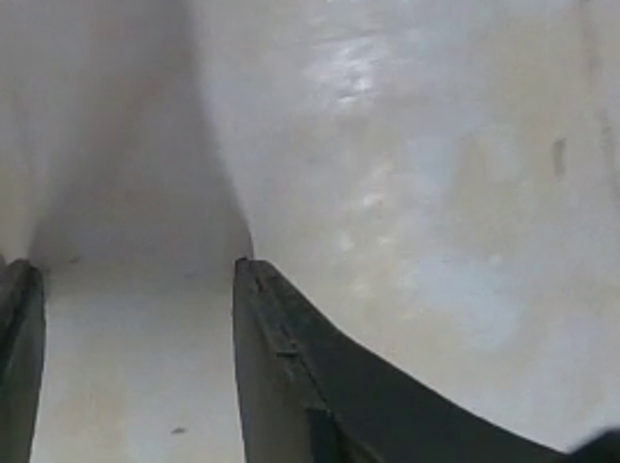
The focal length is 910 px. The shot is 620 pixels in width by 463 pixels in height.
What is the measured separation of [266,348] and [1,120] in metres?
0.059

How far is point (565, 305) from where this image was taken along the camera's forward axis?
0.563 ft

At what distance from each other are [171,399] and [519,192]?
0.070 m

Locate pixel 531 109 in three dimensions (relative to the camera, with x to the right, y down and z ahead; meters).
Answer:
(0.035, -0.020, 0.153)

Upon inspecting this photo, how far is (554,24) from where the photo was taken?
147 mm

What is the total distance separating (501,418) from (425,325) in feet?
0.088

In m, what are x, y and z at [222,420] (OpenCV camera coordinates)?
(-0.016, 0.034, 0.168)

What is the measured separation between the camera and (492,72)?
0.487 feet

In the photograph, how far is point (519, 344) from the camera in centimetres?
17.3

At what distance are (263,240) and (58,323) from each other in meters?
0.038

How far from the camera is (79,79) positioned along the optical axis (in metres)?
0.134

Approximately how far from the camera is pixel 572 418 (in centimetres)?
18.4

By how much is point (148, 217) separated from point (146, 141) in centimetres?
1.3

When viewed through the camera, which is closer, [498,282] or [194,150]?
[194,150]

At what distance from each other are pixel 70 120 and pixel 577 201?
0.087 m

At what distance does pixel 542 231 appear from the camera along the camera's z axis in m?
0.164

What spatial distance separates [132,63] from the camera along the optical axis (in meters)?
0.135

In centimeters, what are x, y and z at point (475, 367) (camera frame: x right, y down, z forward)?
(2.9, 2.4, 17.4)

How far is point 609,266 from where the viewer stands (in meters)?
0.170
